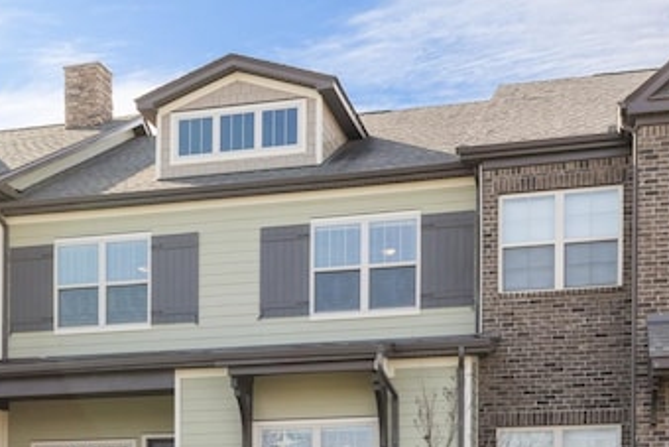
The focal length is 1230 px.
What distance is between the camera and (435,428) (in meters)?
15.8

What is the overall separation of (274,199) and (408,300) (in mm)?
2442

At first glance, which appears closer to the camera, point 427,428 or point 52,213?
point 427,428

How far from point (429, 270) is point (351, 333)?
1.41 m

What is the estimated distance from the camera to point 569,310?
16.2 meters

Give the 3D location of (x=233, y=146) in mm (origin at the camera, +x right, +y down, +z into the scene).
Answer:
(-1550, -1174, 18805)

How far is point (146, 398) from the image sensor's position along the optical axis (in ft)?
60.6

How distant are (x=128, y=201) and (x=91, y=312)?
5.83ft

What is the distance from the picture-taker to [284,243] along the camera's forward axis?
17732 mm

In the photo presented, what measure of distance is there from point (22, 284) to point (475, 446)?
7404 mm

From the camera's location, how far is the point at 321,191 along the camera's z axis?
57.9 ft

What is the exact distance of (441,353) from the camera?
52.1 ft

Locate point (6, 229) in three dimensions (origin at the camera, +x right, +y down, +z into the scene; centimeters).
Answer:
(-512, 8, 1889)

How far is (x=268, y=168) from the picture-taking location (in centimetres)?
1850

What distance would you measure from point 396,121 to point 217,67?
11.2 ft

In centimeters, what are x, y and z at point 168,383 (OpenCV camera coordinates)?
(-229, 220, 1676)

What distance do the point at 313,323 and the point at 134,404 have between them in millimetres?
3233

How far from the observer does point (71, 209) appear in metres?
18.5

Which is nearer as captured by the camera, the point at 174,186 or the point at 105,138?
the point at 174,186

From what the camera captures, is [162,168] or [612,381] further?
[162,168]

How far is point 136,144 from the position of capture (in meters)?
21.7
